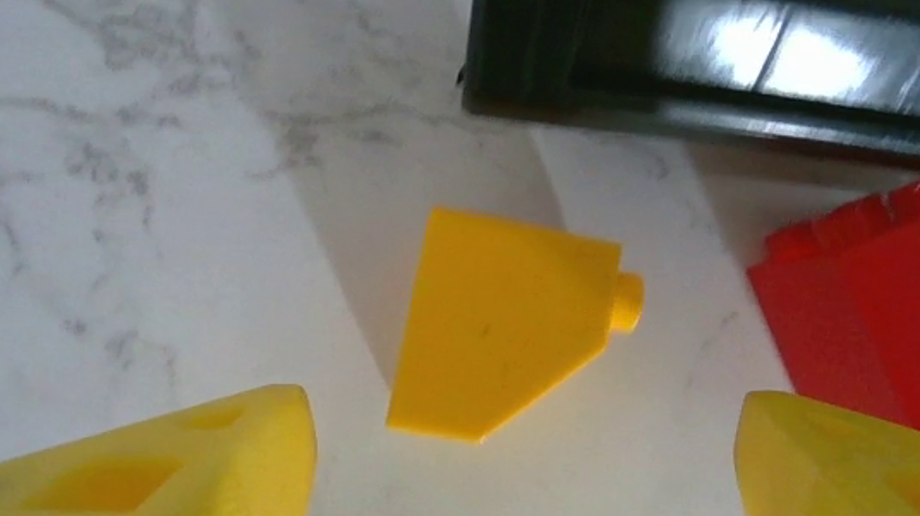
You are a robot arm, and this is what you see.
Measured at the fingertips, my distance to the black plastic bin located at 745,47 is 2.5 inches.
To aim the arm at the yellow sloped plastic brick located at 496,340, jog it 0.2 inches left and 0.4 inches up.
